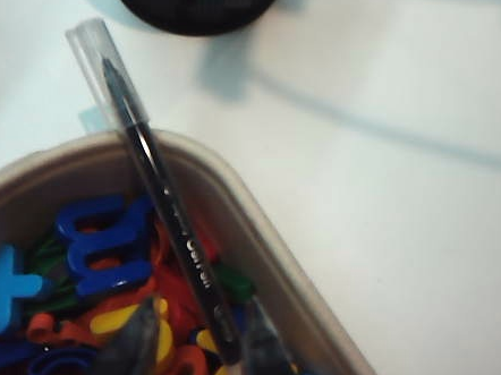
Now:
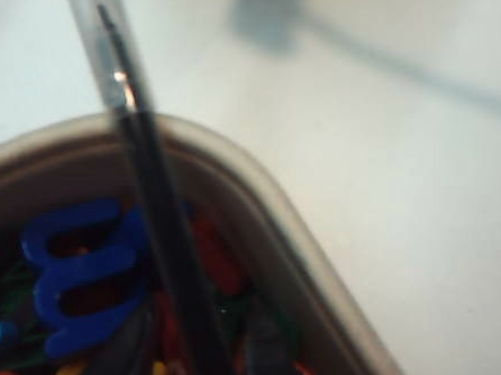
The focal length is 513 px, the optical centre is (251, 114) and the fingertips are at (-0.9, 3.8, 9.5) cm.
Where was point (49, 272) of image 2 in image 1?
[77, 242]
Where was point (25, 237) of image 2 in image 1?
[59, 218]
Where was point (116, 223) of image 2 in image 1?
[122, 211]
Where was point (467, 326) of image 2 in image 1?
[378, 292]
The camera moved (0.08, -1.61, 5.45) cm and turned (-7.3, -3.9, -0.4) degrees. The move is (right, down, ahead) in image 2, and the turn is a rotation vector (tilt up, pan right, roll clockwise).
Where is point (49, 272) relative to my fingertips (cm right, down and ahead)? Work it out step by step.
Match in image 1: (77, 242)
Lens distortion: small
Without the rotation = (77, 242) rotated by (7.3, 3.9, 0.4) degrees = (118, 171)
Disparity in y = 171 - 272 = -101 px
Pixels from centre = 171 - 114 = 57 px
Depth = (focal length × move down - pixels from centre × move ahead) / disparity = (513 × (-1.61) - 57 × 5.45) / (-101) = (-825.93 - 310.65) / (-101) = -1136.58 / (-101) = 11.3 cm
Right of the camera = (x - centre x) × depth / focal length = (49 - 251) × 11.3 / 513 = -4.4 cm
Down from the camera = (y - centre y) × depth / focal length = (272 - 114) × 11.3 / 513 = 3.5 cm
Offset = (right, down, depth) - fingertips = (-4.4, 3.5, 11.3) - (-0.9, 3.8, 9.5) = (-3.5, -0.3, 1.8) cm
If I closed now, would that point be between the fingertips? no
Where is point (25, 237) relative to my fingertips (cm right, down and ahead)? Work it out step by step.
Match in image 1: (59, 218)
Lens distortion: small
Without the rotation = (59, 218) rotated by (7.3, 3.9, 0.4) degrees = (100, 149)
Disparity in y = 149 - 237 = -88 px
Pixels from centre = 149 - 114 = 35 px
Depth = (focal length × move down - pixels from centre × move ahead) / disparity = (513 × (-1.61) - 35 × 5.45) / (-88) = (-825.93 - 190.75) / (-88) = -1016.68 / (-88) = 11.6 cm
Right of the camera = (x - centre x) × depth / focal length = (25 - 251) × 11.6 / 513 = -5.1 cm
Down from the camera = (y - centre y) × depth / focal length = (237 - 114) × 11.6 / 513 = 2.8 cm
Offset = (right, down, depth) - fingertips = (-5.1, 2.8, 11.6) - (-0.9, 3.8, 9.5) = (-4.2, -1.0, 2.1) cm
If I closed now, would that point be between the fingertips? no
